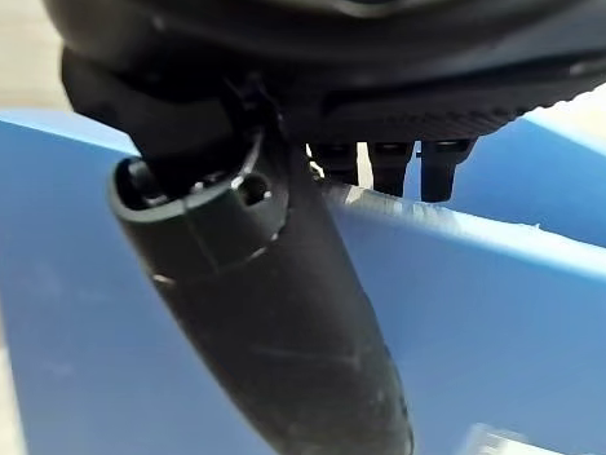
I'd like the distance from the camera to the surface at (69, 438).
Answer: 6.1 inches
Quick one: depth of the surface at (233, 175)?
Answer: 2.3 inches
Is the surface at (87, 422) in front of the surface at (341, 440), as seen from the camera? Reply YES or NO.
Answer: NO
